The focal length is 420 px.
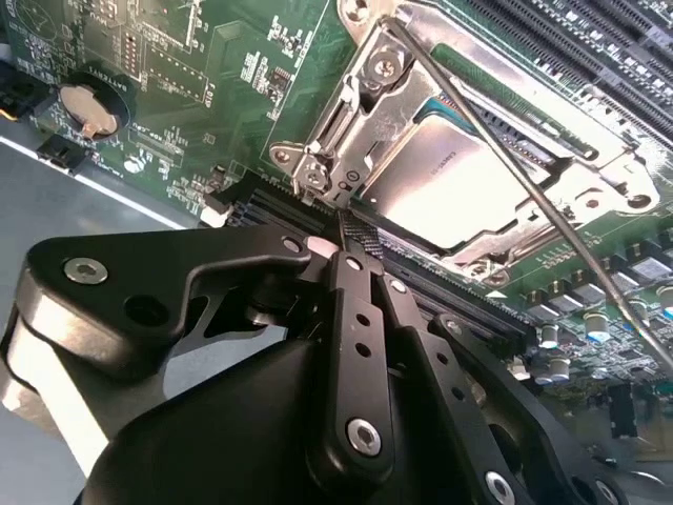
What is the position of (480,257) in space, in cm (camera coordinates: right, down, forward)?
(5.1, 0.2, 14.7)

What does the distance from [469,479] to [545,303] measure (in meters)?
0.112

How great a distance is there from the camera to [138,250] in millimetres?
80

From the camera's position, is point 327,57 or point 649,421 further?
point 649,421

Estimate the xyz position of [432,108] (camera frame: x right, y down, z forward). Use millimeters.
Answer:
(25, -37, 107)

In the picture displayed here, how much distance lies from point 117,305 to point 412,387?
0.192ft

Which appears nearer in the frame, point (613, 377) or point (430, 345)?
point (430, 345)

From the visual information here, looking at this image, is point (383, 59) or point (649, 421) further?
point (649, 421)

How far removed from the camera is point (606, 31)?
3.36 inches

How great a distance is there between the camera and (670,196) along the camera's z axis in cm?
11.4

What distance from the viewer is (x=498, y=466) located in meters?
0.069

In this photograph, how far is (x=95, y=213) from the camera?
17.2 centimetres

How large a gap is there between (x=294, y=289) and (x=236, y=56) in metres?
0.068

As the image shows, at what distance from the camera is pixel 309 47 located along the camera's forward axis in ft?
0.358

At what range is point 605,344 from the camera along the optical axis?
0.584ft

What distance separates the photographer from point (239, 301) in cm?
10.6

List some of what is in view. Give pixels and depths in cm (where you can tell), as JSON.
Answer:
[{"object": "cpu cover", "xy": [352, 100], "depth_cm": 11.1}, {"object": "thin metal locking lever", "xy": [526, 179]}]
